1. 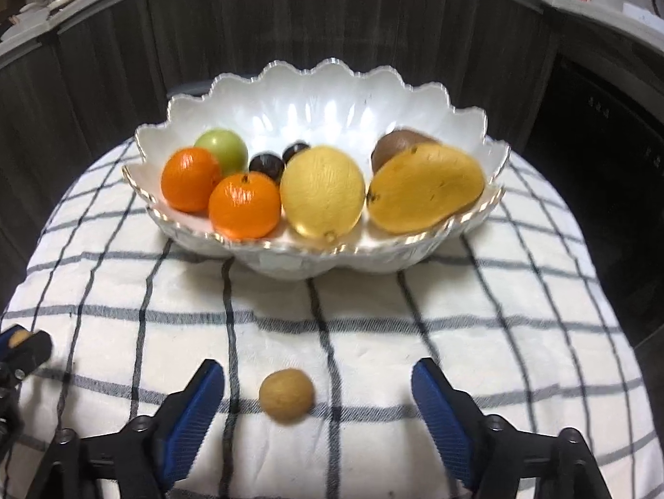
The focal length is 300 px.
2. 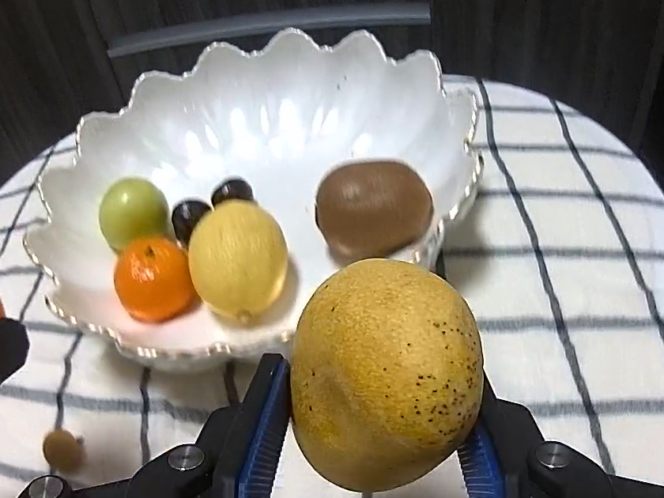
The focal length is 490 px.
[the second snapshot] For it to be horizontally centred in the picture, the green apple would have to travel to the right.
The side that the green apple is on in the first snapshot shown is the left.
